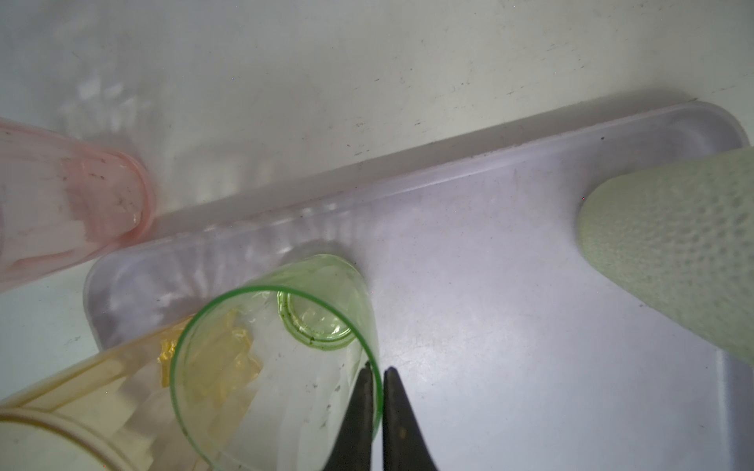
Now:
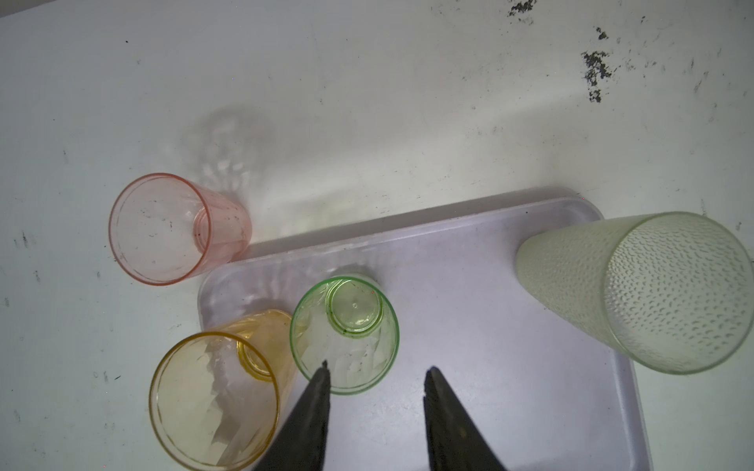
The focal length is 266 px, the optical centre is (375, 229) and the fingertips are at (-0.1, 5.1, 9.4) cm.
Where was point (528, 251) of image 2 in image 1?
[599, 205]
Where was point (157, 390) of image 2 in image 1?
out of view
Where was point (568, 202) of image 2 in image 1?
[678, 114]
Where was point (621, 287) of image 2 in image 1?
out of view
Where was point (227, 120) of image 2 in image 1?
[81, 9]
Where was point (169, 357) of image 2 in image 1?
out of view
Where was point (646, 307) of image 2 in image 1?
out of view
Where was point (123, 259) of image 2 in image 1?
out of view
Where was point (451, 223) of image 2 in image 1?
[472, 164]
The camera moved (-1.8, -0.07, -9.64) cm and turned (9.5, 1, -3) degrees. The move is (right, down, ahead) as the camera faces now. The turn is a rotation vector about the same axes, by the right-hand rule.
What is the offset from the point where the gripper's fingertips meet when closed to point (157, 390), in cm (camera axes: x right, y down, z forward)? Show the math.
In image 1: out of view, so can't triangulate
Depth by eye ≈ 16.9 cm
Right of the camera ≈ -13.9 cm
Down from the camera ≈ 9.6 cm
Offset = (right, down, depth) - fingertips = (-13.9, 9.6, 16.9) - (-0.1, 5.1, 9.4) = (-13.8, 4.5, 7.5) cm
Between the fingers? no
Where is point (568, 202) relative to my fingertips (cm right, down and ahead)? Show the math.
In image 1: (678, 114)
Lens distortion: small
Corrected for the turn = (678, 114) rotated by (-9.5, -1, 3) degrees = (657, 179)
Parallax in x = 657 - 568 = 89 px
Pixels from centre = 657 - 375 = 282 px
Depth = (focal length · move right - pixels from centre · move ahead) / parallax = (266 · (-1.8) - 282 · (-9.64)) / 89 = (-478.8 - (-2718.48)) / 89 = 2239.68 / 89 = 25.2 cm
Right of the camera ≈ 18.3 cm
Down from the camera ≈ -2.4 cm
Offset = (right, down, depth) - fingertips = (18.3, -2.4, 25.2) - (-0.1, 5.1, 9.4) = (18.4, -7.5, 15.8) cm
Between the fingers? no
